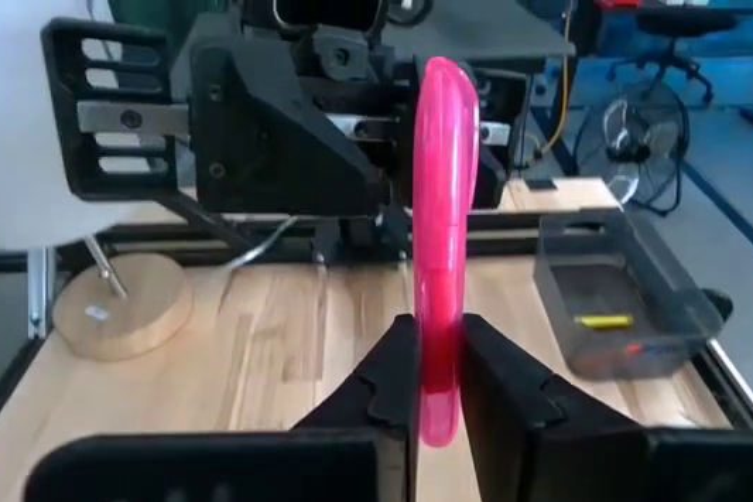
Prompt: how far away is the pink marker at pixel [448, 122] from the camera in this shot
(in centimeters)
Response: Looks like 9.1 centimeters.

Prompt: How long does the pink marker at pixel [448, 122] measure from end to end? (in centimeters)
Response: It's 8.1 centimeters long.

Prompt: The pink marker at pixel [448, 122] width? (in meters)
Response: Close to 0.011 meters.

